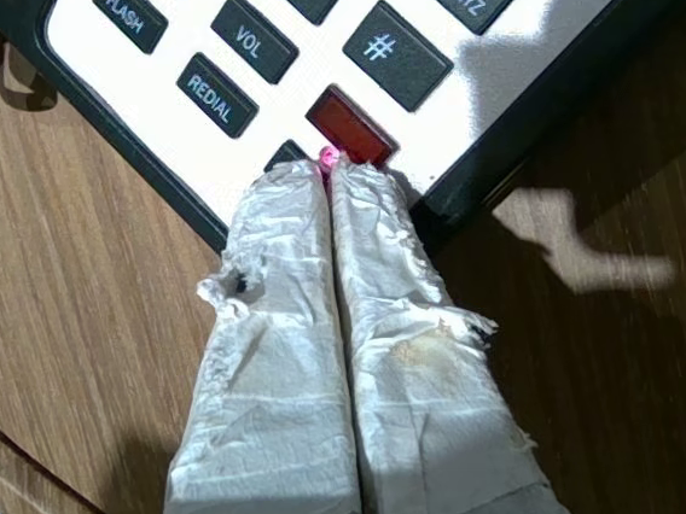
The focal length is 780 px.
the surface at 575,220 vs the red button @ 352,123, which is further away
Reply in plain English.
Of the surface at 575,220 and the red button @ 352,123, the camera is farther from the surface at 575,220.
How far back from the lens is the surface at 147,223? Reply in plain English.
In camera coordinates, the surface at 147,223 has a depth of 0.184 metres.
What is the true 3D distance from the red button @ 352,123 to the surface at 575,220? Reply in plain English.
The distance from the red button @ 352,123 to the surface at 575,220 is 0.054 metres.
